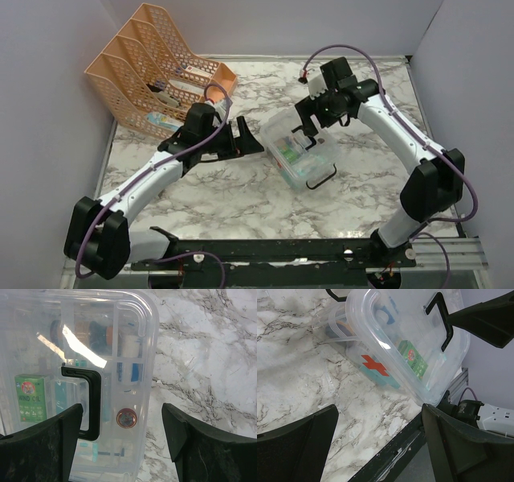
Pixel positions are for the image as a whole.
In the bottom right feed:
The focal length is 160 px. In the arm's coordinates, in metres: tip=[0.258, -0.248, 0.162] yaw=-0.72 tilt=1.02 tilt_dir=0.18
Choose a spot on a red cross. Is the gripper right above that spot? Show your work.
Red cross: at (375, 365)
Spot straight below the gripper: (315, 390)
Gap right in the picture ≈ 0.072 m
Gap up in the picture ≈ 0.038 m
Picture right, in the arm's axes = (cos(yaw), sin(yaw)) = (cos(-0.72), sin(-0.72)) = (0.752, -0.659)
Picture up, in the arm's axes = (-sin(yaw), cos(yaw)) = (0.659, 0.752)
Move = gap right × picture right + gap up × picture up = 0.072 × (0.752, -0.659) + 0.038 × (0.659, 0.752) = (0.079, -0.019) m
Target = tip + move = (0.258, -0.248) + (0.079, -0.019) = (0.337, -0.267) m
Length of the move = √(0.079² + (-0.019)²) = 0.081 m
Lined up (within 0.02 m)? 0.081 ≥ 0.02, so no
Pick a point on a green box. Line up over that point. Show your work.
Green box: at (413, 360)
Spot straight below the gripper: (315, 390)
Gap right in the picture ≈ 0.087 m
Gap up in the picture ≈ 0.045 m
Picture right, in the arm's axes = (cos(yaw), sin(yaw)) = (cos(-0.72), sin(-0.72)) = (0.752, -0.659)
Picture up, in the arm's axes = (-sin(yaw), cos(yaw)) = (0.659, 0.752)
Move = gap right × picture right + gap up × picture up = 0.087 × (0.752, -0.659) + 0.045 × (0.659, 0.752) = (0.095, -0.023) m
Target = tip + move = (0.258, -0.248) + (0.095, -0.023) = (0.353, -0.271) m
Length of the move = √(0.095² + (-0.023)²) = 0.098 m
Lined up before moving (within 0.02 m)? 0.098 ≥ 0.02, so no
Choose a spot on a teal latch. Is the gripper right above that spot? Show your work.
Teal latch: at (379, 376)
Spot straight below the gripper: (315, 390)
Gap right in the picture ≈ 0.103 m
Gap up in the picture ≈ 0.017 m
Picture right, in the arm's axes = (cos(yaw), sin(yaw)) = (cos(-0.72), sin(-0.72)) = (0.752, -0.659)
Picture up, in the arm's axes = (-sin(yaw), cos(yaw)) = (0.659, 0.752)
Move = gap right × picture right + gap up × picture up = 0.103 × (0.752, -0.659) + 0.017 × (0.659, 0.752) = (0.089, -0.055) m
Target = tip + move = (0.258, -0.248) + (0.089, -0.055) = (0.347, -0.303) m
Length of the move = √(0.089² + (-0.055)²) = 0.105 m
Lined up (within 0.02 m)? 0.105 ≥ 0.02, so no
